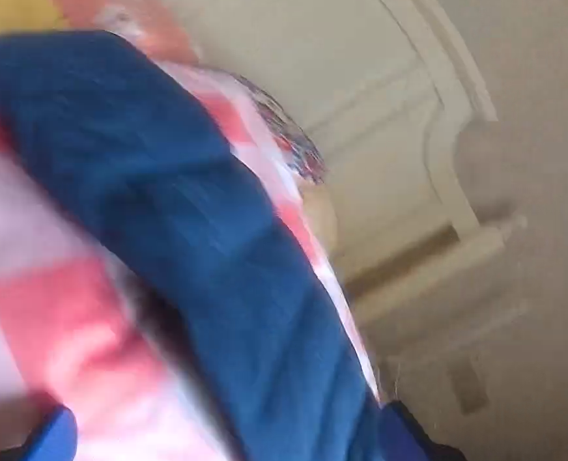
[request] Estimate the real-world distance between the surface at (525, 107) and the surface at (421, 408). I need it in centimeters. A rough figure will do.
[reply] 92 cm
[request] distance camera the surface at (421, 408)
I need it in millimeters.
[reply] 1081 mm
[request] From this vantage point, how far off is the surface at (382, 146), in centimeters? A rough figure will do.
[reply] 101 cm
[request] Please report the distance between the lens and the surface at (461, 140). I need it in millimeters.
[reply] 977 mm
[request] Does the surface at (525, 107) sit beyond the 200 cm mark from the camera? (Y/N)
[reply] N
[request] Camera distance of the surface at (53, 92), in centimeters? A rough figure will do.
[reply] 13 cm
